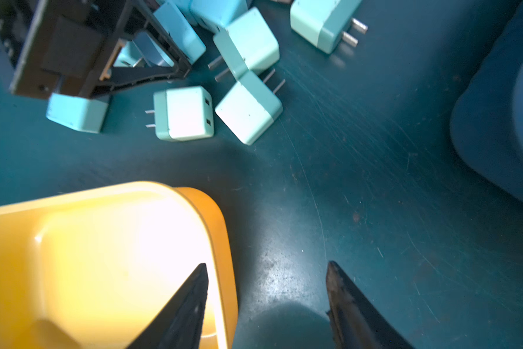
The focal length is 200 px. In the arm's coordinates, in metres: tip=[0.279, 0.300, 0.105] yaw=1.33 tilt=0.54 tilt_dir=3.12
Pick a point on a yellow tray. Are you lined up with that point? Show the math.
Yellow tray: at (91, 257)
Going straight down, the gripper lands at: (276, 232)
Offset right in the picture ≈ -0.193 m
Offset up in the picture ≈ -0.032 m
Picture right, in the arm's axes = (cos(yaw), sin(yaw)) = (cos(1.33), sin(1.33)) = (0.238, 0.971)
Picture up, in the arm's axes = (-sin(yaw), cos(yaw)) = (-0.971, 0.238)
Move = offset right × picture right + offset up × picture up = -0.193 × (0.238, 0.971) + (-0.032) × (-0.971, 0.238) = (-0.015, -0.195) m
Target = tip + move = (0.279, 0.300) + (-0.015, -0.195) = (0.264, 0.105) m
Distance to move = √((-0.015)² + (-0.195)²) = 0.196 m
Lined up (within 0.02 m)? 0.196 ≥ 0.02, so no
